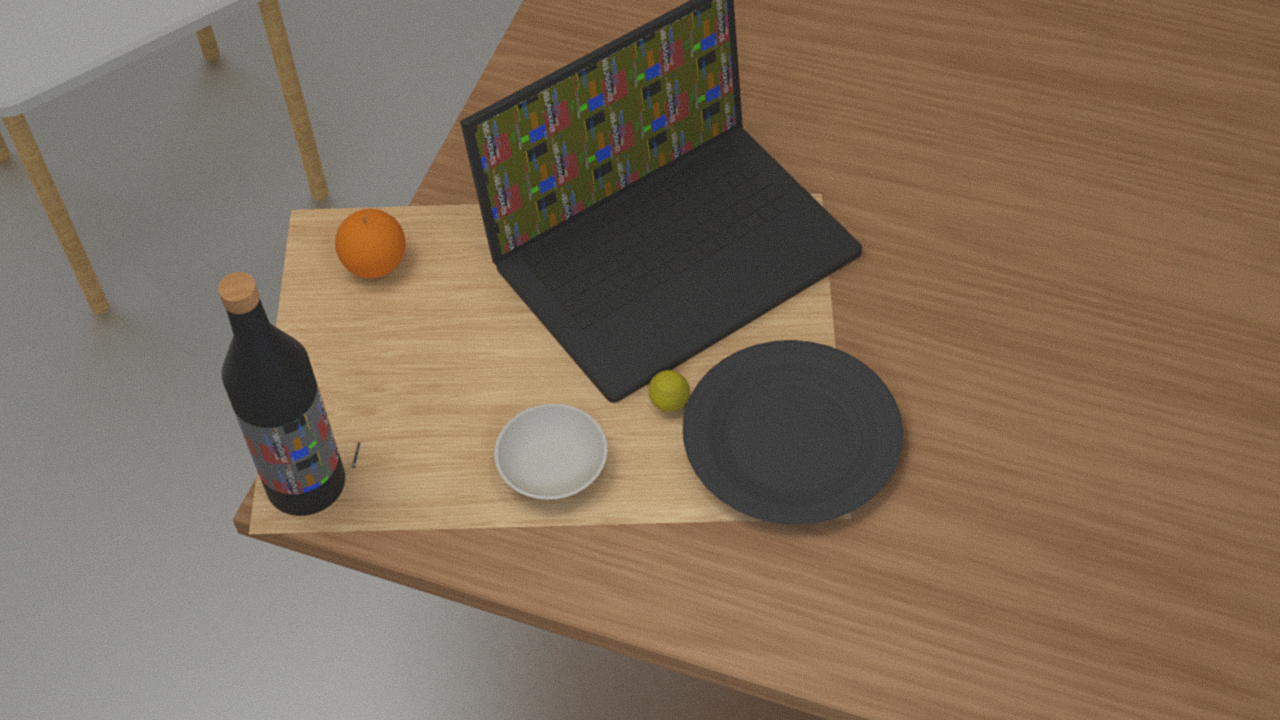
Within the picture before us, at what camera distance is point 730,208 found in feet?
6.137

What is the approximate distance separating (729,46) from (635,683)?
905 millimetres

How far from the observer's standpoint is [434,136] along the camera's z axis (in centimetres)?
292.3

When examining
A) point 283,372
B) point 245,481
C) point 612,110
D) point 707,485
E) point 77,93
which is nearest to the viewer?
point 283,372

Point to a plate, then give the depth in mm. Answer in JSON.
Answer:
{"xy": [792, 432], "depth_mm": 1719}

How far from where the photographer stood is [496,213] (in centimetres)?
179.2

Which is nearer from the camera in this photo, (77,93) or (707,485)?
(707,485)

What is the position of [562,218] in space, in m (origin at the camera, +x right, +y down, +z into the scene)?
(-0.079, -0.145, 1.855)

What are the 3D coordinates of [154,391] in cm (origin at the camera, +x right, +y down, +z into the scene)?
(-71.0, 4.6, 265.1)

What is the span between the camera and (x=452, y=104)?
9.719 feet

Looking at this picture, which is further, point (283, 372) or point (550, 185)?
point (550, 185)

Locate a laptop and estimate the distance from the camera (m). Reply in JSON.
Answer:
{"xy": [645, 201], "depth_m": 1.879}

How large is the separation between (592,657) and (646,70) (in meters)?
0.898

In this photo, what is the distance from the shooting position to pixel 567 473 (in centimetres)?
170.1

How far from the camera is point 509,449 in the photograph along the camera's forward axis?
170.6cm

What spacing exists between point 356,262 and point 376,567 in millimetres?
324

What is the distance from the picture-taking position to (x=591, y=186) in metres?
1.851

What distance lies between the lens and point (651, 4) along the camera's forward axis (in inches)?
81.30

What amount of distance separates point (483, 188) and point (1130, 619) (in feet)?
2.376
